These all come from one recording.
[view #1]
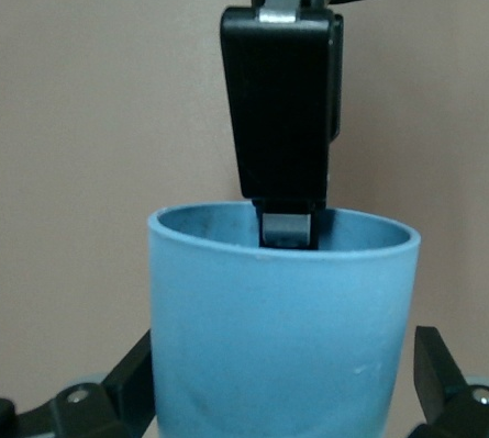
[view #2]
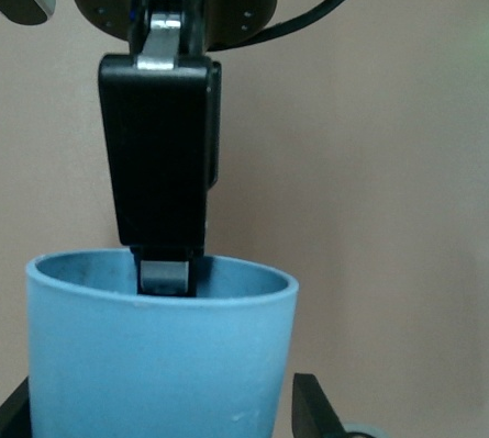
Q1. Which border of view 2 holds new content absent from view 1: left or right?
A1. Right

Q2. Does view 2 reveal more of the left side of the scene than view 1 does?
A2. No

